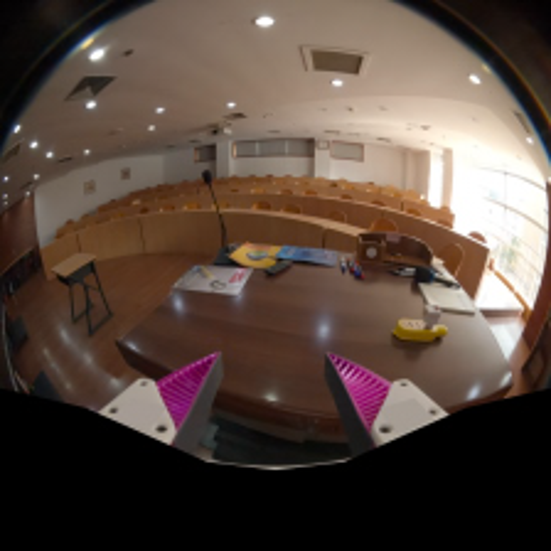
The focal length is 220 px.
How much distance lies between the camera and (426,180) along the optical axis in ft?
16.090

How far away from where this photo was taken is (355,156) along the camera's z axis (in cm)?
611.2

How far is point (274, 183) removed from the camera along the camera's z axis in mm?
6099

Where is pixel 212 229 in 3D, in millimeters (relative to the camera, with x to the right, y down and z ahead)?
(-991, -703, 3242)

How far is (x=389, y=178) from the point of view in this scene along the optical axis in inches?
238.32

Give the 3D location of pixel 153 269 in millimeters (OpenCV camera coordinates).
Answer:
(-1941, -85, 3035)

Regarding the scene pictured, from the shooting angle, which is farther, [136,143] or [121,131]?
[136,143]

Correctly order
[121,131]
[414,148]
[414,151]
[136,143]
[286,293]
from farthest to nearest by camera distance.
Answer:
1. [414,151]
2. [414,148]
3. [136,143]
4. [121,131]
5. [286,293]

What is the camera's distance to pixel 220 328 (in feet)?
1.874

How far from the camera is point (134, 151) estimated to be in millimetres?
4446

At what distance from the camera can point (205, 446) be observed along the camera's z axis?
2.712 ft

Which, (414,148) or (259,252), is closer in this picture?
(259,252)

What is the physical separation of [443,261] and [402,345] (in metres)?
2.133

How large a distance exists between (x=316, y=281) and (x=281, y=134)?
6.176 m

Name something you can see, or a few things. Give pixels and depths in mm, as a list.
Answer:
- dark box (389, 252): 1001 mm
- papers (212, 281): 806 mm
- dark wooden table (271, 325): 588 mm

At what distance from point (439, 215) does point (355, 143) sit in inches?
171.84

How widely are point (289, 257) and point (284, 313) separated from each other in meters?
0.429

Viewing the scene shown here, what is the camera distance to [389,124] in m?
2.869
